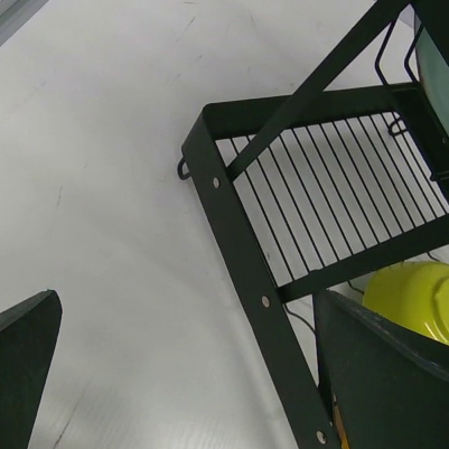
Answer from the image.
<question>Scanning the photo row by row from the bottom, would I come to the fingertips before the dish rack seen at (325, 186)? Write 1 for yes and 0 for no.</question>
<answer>1.</answer>
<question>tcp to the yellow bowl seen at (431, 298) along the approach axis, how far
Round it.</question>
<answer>0.10 meters.</answer>
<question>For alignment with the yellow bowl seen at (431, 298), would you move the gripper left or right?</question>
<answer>Right.</answer>
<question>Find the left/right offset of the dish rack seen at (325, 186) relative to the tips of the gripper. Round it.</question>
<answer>Looks like 0.13 meters to the right.</answer>
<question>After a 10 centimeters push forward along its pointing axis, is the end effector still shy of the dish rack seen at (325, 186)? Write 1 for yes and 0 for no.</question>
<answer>1</answer>
